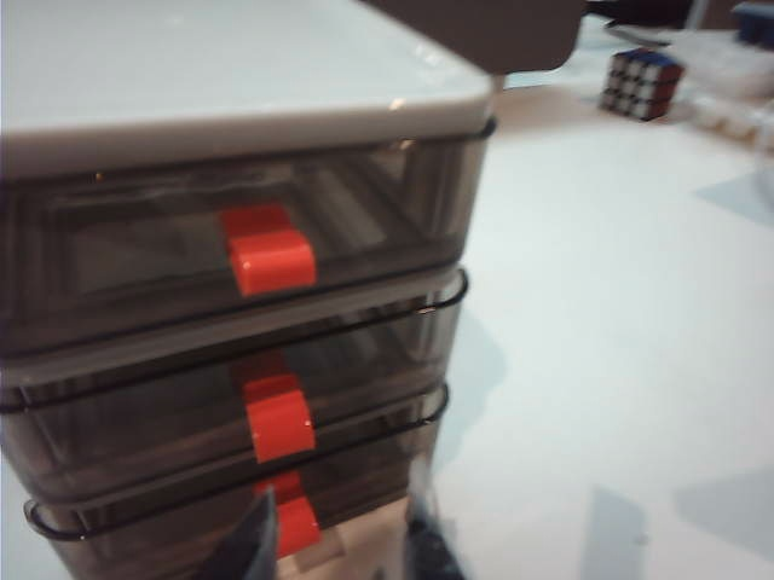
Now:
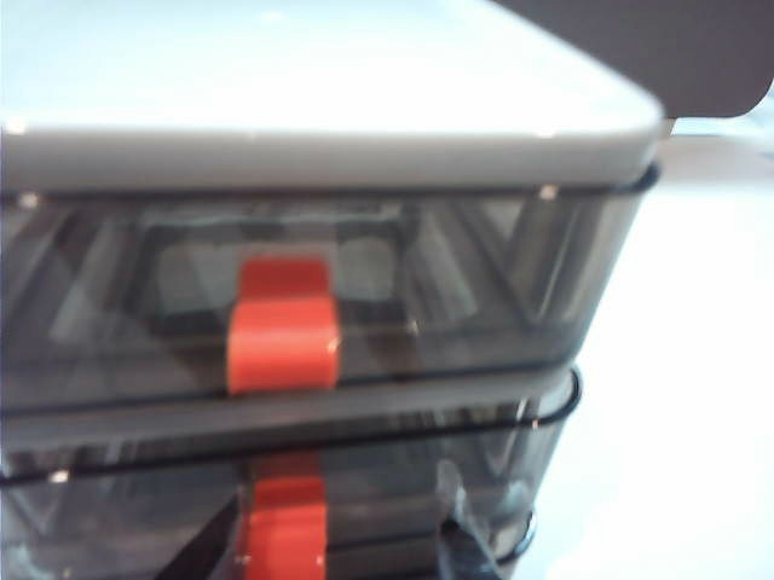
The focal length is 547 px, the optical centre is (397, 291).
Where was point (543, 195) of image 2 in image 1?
[426, 146]
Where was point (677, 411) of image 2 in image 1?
[534, 312]
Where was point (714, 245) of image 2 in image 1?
[547, 181]
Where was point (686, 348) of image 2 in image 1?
[535, 264]
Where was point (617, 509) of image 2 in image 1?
[500, 388]
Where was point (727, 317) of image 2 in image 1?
[563, 236]
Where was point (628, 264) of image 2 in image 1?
[483, 204]
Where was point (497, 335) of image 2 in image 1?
[406, 249]
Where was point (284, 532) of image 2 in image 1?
[276, 415]
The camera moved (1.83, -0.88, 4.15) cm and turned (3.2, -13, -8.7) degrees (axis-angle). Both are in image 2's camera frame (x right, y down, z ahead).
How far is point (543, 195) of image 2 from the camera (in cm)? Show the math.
In image 1: (426, 146)
Lens distortion: small
With the camera's turn undone = (426, 146) rotated by (-3.2, 13, 8.7) degrees = (573, 189)
Disparity in x = 573 − 543 = 30 px
Pixels from centre = 573 − 397 = 176 px
Depth = (focal length × move right − pixels from centre × move ahead) ÷ disparity = (547 × 1.83 − 176 × 4.15) ÷ 30 = (1001.01 − 730.4) ÷ 30 = 270.61 ÷ 30 = 9.0 cm
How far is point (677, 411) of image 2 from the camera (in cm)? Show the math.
In image 1: (534, 312)
Lens distortion: small
With the camera's turn undone = (534, 312) rotated by (-3.2, 13, 8.7) degrees = (669, 378)
Disparity in y = 378 − 411 = -33 px
Pixels from centre = 378 − 291 = 87 px
Depth = (focal length × move down − pixels from centre × move ahead) ÷ disparity = (547 × (-0.88) − 87 × 4.15) ÷ (-33) = (-481.36 − 361.05) ÷ (-33) = -842.41 ÷ (-33) = 25.5 cm
